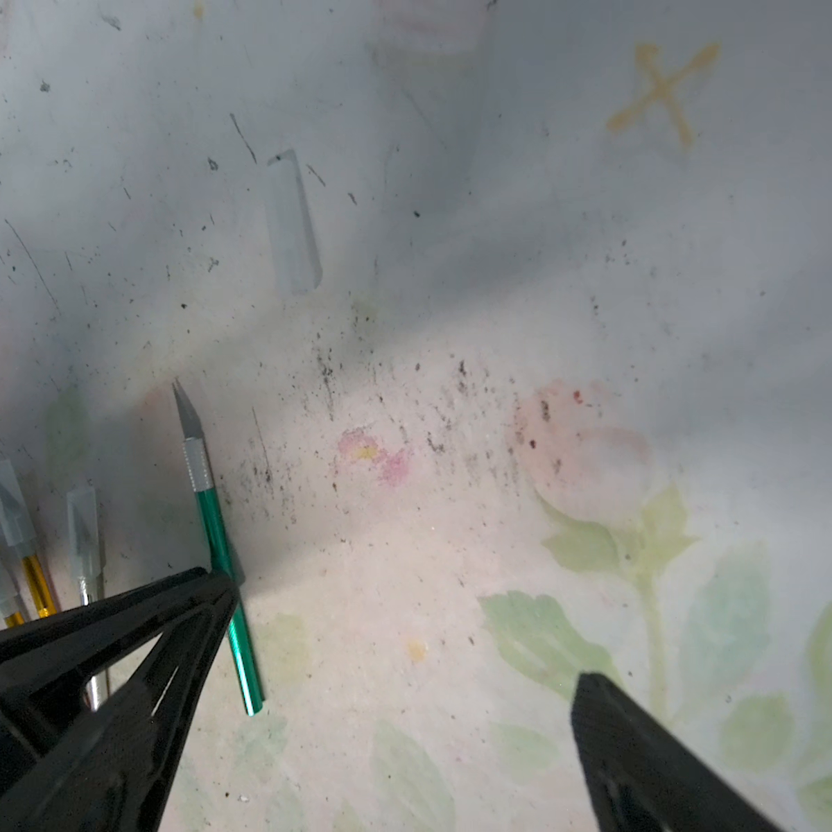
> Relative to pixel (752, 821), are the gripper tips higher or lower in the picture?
higher
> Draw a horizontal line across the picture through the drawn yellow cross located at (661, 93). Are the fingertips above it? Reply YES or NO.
NO
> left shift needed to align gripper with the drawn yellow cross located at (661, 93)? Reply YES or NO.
NO
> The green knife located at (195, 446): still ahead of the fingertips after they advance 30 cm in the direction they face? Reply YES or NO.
NO
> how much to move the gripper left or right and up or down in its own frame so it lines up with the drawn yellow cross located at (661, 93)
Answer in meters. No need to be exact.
right by 0.08 m, then up by 0.11 m
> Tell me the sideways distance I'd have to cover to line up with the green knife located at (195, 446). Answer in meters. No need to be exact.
left by 0.07 m
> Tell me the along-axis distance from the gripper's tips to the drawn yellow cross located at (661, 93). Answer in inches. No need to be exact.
roughly 3 in
